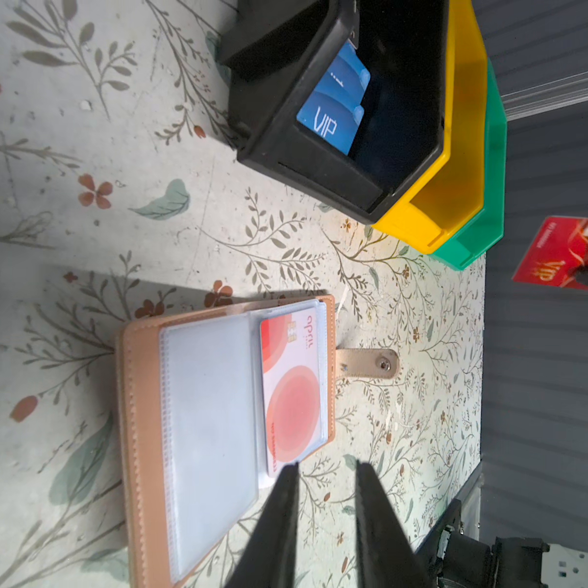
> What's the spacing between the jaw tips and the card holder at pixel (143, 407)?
7 centimeters
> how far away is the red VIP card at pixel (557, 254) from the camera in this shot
22 centimeters
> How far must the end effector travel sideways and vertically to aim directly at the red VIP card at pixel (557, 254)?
Right by 16 centimeters, then up by 1 centimeter
